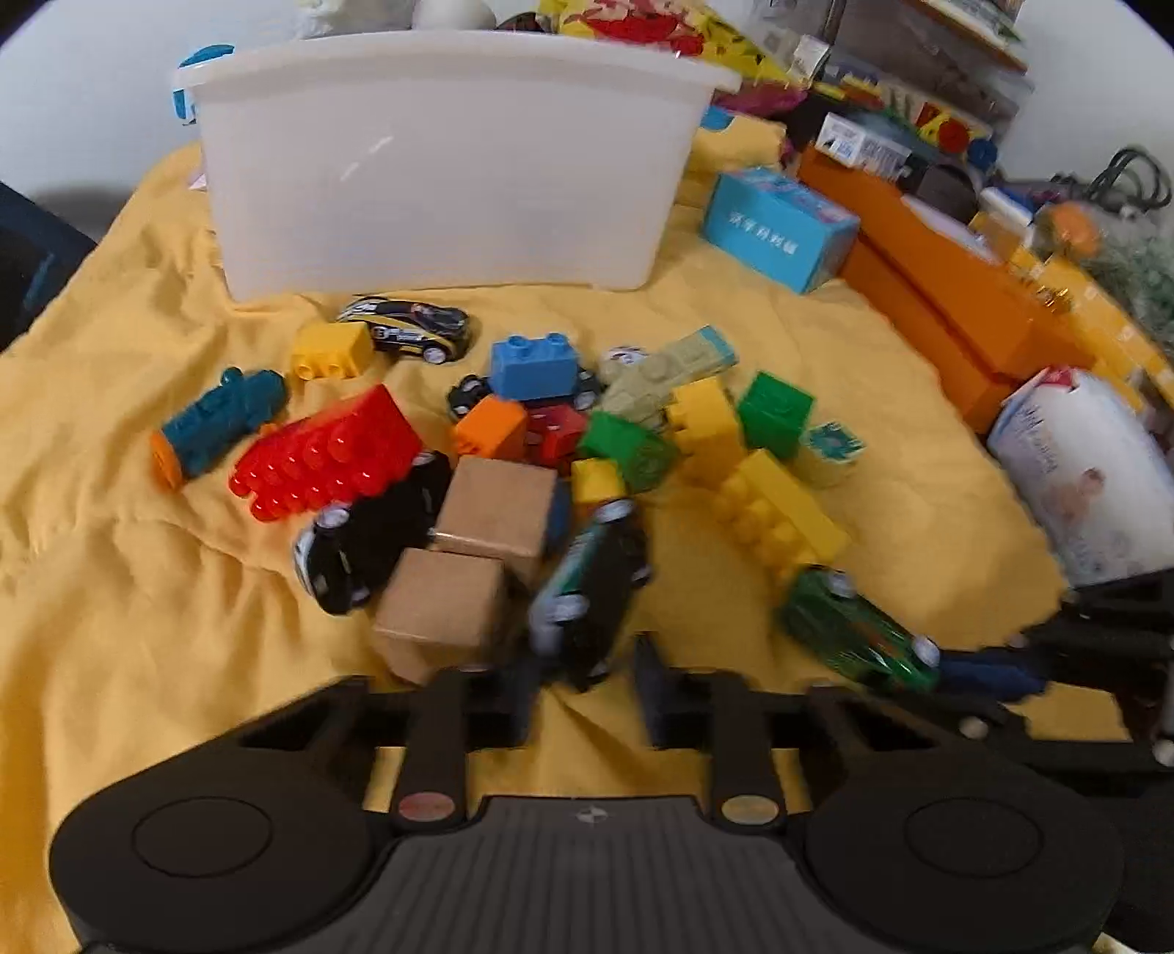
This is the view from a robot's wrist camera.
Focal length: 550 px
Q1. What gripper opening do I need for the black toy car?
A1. 2.4 centimeters

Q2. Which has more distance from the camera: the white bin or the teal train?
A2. the white bin

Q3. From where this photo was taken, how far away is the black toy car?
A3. 14.2 centimeters

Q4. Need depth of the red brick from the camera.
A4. 13.9 centimeters

